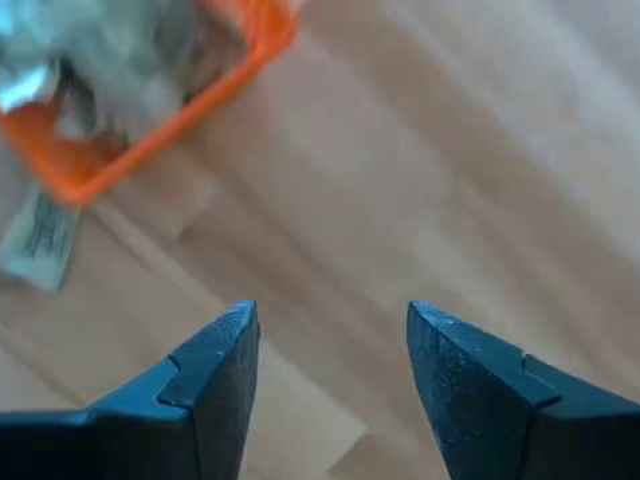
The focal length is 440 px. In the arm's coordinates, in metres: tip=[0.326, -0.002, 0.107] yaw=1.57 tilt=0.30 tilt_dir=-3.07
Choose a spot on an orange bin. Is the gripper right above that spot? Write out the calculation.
Orange bin: at (77, 168)
Where the gripper would land: (321, 265)
Error right in the picture ≈ -0.102 m
Error up in the picture ≈ 0.045 m
Picture right, in the arm's axes = (cos(yaw), sin(yaw)) = (cos(1.57), sin(1.57)) = (0.001, 1.000)
Picture up, in the arm's axes = (-sin(yaw), cos(yaw)) = (-1.000, 0.001)
Move = error right × picture right + error up × picture up = -0.102 × (0.001, 1.000) + 0.045 × (-1.000, 0.001) = (-0.045, -0.102) m
Goal = tip + move = (0.326, -0.002) + (-0.045, -0.102) = (0.281, -0.104) m
Distance to move = √((-0.045)² + (-0.102)²) = 0.111 m
Lined up (within 0.02 m)? 0.111 ≥ 0.02, so no
